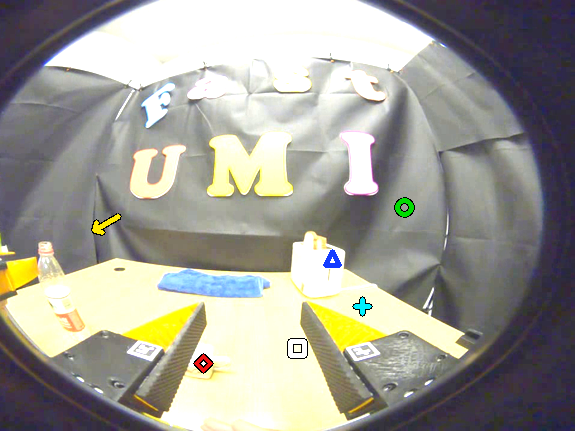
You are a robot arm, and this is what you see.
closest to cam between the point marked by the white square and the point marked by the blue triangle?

The point marked by the white square.

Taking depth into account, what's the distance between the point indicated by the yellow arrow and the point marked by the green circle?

Roughly 1489 mm.

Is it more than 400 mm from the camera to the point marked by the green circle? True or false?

True.

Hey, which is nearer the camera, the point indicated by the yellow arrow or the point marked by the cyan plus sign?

The point marked by the cyan plus sign.

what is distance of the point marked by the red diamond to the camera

Roughly 163 mm.

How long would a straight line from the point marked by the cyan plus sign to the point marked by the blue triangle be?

Roughly 185 mm.

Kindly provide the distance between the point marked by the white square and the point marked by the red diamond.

Roughly 197 mm.

